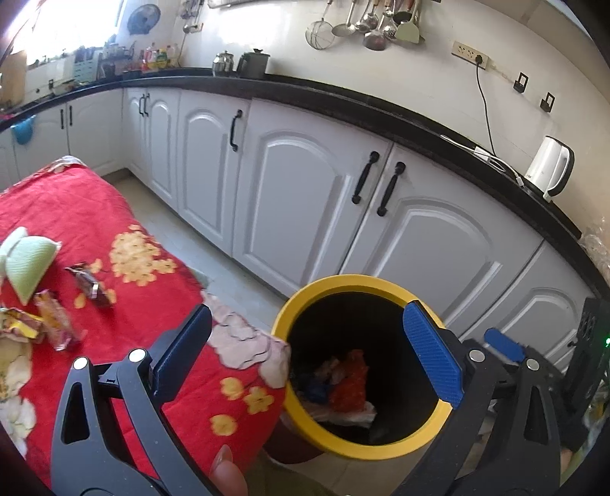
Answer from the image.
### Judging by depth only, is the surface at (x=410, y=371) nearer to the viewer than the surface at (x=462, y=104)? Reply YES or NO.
YES

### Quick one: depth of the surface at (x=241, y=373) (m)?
0.157 m

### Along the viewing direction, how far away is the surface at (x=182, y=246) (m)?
0.986 m

